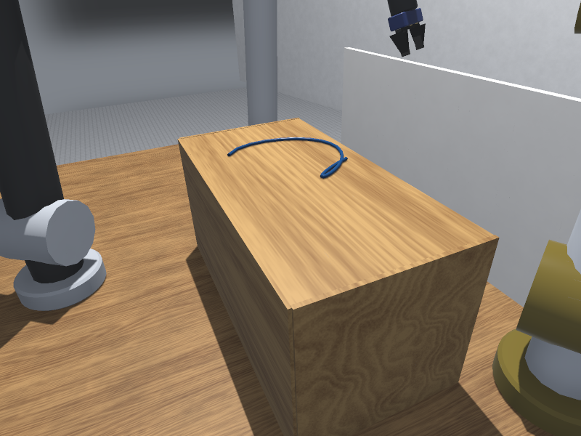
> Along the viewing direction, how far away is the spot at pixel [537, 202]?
Depth: 83 cm.
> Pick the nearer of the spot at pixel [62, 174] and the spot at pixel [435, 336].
The spot at pixel [435, 336] is nearer the lens.
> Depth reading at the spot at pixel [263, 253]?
37 cm, roughly.
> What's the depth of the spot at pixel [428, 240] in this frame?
Somewhere near 38 cm.
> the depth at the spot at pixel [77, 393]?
That's 49 cm.
